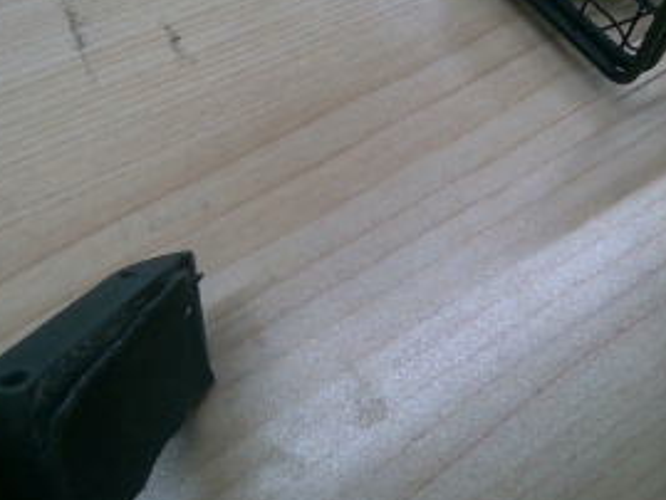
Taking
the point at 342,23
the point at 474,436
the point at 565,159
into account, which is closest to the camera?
the point at 474,436

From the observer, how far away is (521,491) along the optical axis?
85 millimetres

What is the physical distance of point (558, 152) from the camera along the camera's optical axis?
112 millimetres

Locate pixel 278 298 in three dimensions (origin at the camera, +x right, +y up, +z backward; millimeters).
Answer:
(-10, -9, -106)

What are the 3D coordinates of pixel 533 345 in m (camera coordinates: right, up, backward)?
(0.037, -0.018, -0.095)

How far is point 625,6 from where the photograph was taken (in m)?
0.128

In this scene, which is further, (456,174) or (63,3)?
(63,3)

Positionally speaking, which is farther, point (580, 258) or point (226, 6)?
point (226, 6)

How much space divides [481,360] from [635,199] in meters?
0.048

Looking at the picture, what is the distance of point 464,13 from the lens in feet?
0.434

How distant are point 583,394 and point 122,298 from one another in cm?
7.5

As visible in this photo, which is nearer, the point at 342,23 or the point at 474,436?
the point at 474,436

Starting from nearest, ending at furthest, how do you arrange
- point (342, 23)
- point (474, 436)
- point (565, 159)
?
point (474, 436), point (565, 159), point (342, 23)

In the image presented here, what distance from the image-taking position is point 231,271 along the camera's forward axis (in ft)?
0.359

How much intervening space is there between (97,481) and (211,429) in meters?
0.033

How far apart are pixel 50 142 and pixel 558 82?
116 mm

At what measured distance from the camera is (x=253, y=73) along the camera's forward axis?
131 mm

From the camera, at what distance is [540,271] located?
3.96 inches

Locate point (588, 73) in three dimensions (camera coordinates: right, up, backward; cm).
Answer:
(6.1, 4.2, -12.0)

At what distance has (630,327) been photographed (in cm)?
9.4

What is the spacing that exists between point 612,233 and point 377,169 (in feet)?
0.166

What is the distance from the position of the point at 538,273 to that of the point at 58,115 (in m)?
0.113

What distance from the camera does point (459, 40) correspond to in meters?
0.129
